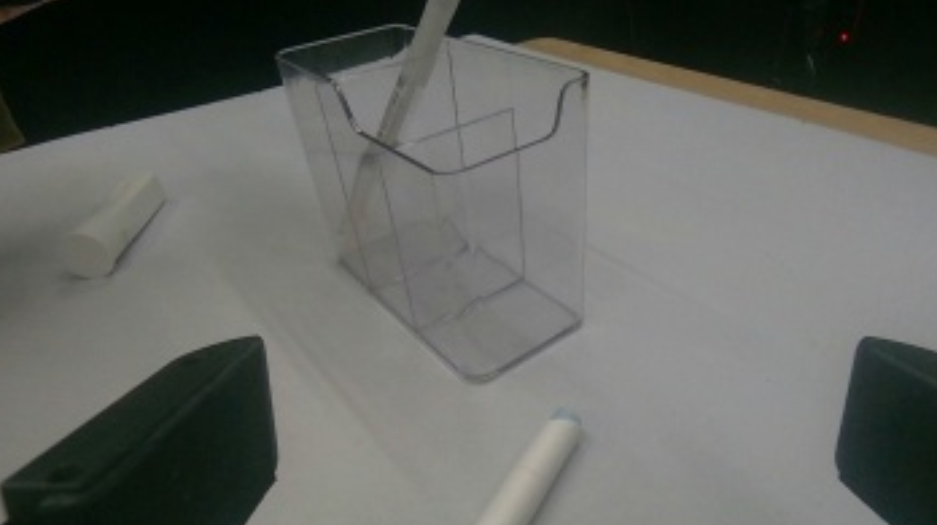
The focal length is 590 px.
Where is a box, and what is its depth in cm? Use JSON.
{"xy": [475, 246], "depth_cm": 18.9}
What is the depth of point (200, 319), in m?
0.271
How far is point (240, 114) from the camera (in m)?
0.500
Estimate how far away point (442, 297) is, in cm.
20.6
